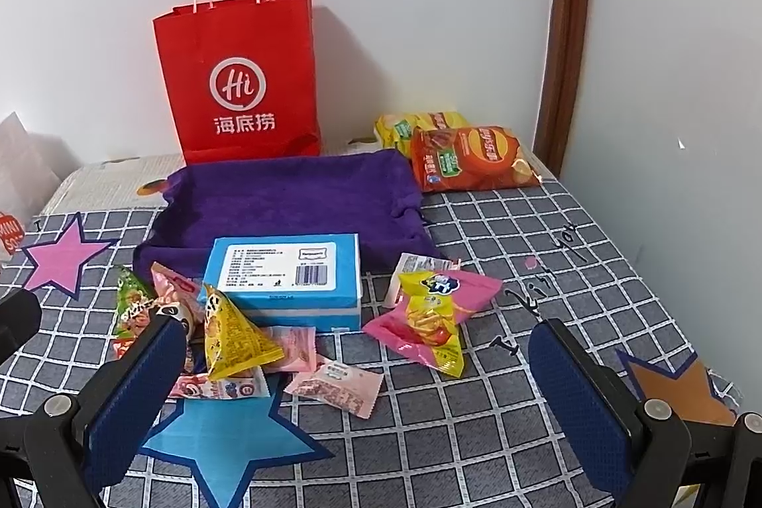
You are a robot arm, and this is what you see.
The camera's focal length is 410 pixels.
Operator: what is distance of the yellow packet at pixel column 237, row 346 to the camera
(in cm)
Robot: Roughly 32.0 centimeters.
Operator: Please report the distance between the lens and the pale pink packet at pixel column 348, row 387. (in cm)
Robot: Roughly 32.4 centimeters.
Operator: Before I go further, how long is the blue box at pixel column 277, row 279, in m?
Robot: Roughly 0.144 meters.
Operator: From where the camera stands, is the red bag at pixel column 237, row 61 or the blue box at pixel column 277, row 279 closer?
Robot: The blue box.
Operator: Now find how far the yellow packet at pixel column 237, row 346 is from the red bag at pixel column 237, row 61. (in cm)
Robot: Roughly 39.6 centimeters.
